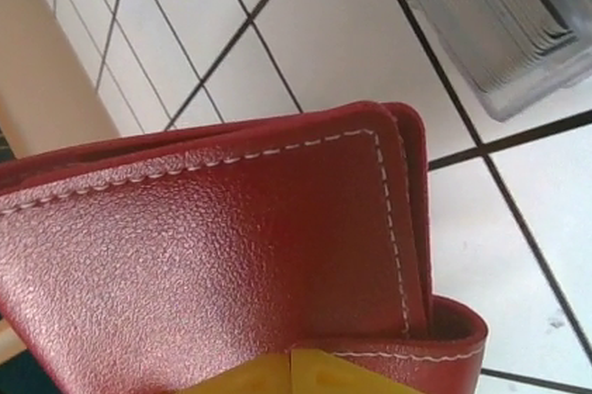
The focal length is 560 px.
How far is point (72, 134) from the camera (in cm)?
69.9
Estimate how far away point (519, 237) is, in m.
0.198
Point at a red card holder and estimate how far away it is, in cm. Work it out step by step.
Pixel: (153, 261)
Opposite edges: (2, 315), (428, 253)
Size in the image = √((428 - 2)² + (315 - 253)²) = 430 px
Actual size ≈ 7.8 cm
Depth = focal length · actual size / size in the image = 560 · 7.8 / 430 = 10.2 cm
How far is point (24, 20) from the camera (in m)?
0.702
